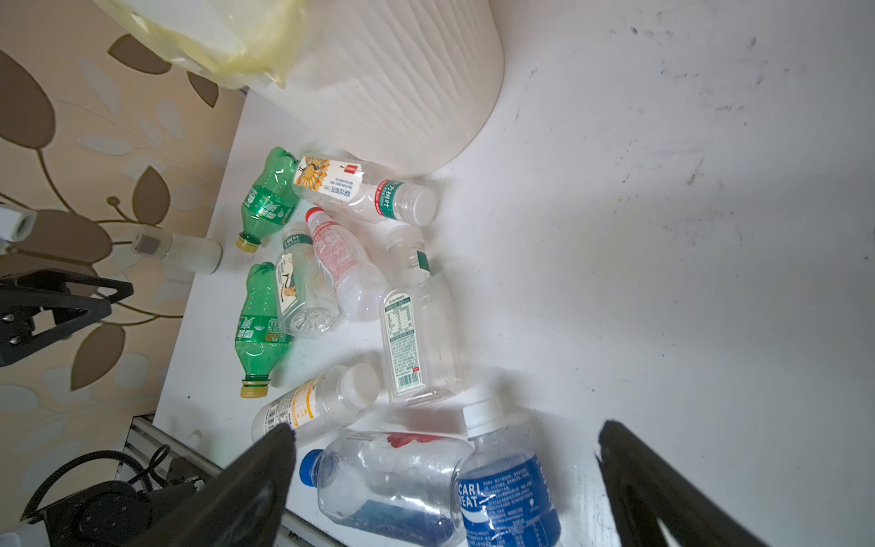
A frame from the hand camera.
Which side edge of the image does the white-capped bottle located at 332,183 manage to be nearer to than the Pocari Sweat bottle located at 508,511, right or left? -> left
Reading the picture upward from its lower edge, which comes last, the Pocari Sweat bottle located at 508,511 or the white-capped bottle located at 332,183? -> the white-capped bottle
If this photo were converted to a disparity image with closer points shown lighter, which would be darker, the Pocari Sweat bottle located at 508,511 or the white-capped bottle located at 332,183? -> the white-capped bottle
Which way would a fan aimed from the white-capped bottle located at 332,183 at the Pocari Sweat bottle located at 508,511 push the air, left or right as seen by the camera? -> right
